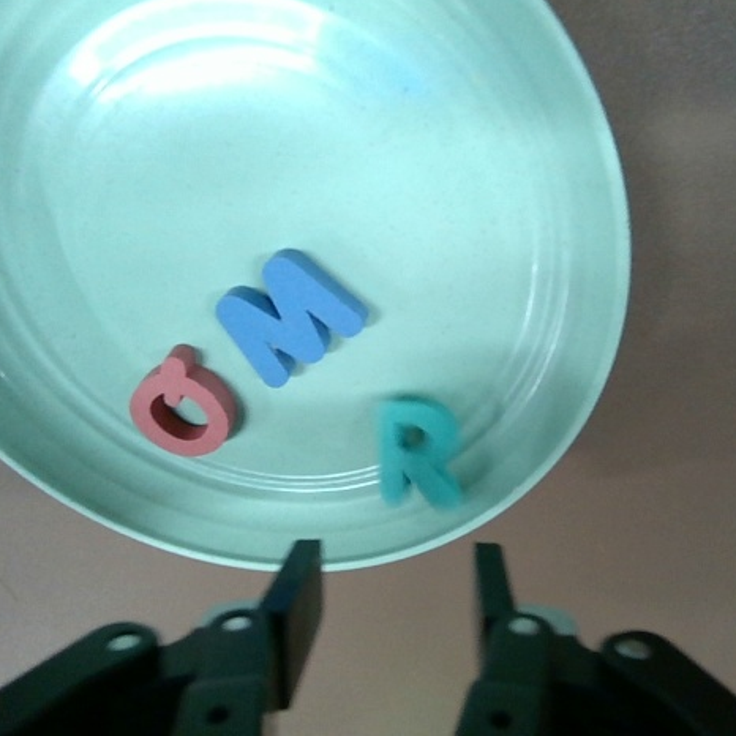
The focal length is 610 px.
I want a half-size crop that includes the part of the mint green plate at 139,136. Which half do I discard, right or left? right
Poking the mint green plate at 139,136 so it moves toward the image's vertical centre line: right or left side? left
